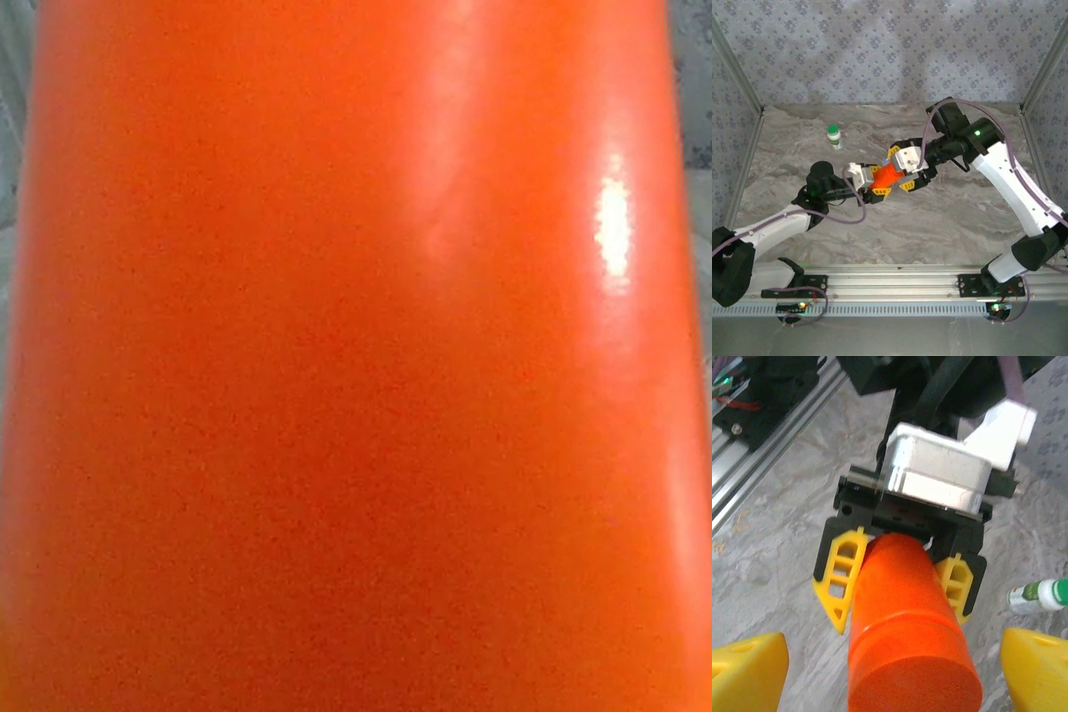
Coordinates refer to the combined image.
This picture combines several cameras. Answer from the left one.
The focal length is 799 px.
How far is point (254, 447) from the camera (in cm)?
4.5
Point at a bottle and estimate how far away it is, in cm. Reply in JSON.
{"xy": [343, 291], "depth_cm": 4.6}
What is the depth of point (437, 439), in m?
0.045
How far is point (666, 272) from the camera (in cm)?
5.3
